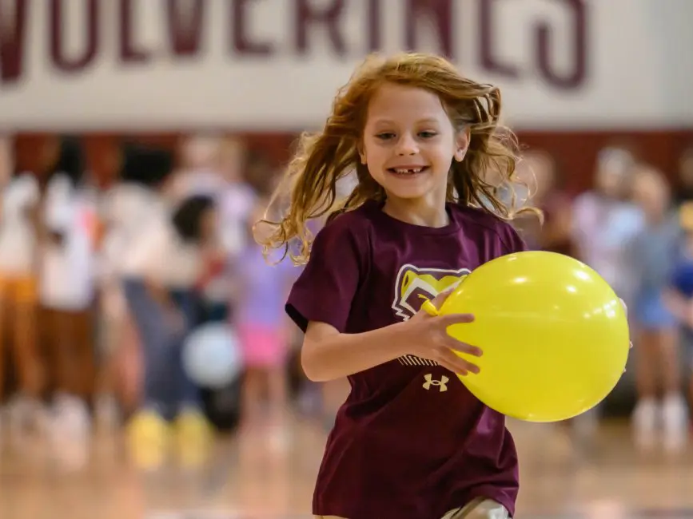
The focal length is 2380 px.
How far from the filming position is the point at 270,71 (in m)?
20.2

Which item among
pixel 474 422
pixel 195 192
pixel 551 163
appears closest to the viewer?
pixel 474 422

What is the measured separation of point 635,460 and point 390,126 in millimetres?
8303

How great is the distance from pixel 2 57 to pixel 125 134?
1486 millimetres

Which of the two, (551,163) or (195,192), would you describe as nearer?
(195,192)

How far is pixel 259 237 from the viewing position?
557 centimetres

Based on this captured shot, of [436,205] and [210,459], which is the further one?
[210,459]

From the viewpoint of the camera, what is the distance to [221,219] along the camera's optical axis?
50.4 ft

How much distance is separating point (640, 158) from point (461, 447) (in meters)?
14.9

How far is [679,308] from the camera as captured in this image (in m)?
16.1

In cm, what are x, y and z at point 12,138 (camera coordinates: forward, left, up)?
(1905, 268, 97)

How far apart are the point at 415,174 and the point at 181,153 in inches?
575

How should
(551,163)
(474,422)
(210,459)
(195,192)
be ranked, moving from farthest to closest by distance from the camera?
(551,163) → (195,192) → (210,459) → (474,422)

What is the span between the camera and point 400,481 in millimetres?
4555

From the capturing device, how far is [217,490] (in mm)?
10961

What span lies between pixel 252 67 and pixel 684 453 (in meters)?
8.00

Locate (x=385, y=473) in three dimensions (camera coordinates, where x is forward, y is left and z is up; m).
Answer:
(4.57, -0.08, -0.41)

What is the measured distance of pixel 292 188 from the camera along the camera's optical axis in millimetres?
5258

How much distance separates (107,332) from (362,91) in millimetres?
12745

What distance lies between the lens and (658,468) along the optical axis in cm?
1209

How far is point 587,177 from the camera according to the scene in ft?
63.2

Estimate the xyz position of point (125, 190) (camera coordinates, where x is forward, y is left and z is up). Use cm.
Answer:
(1617, 151, 47)

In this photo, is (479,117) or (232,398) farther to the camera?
(232,398)
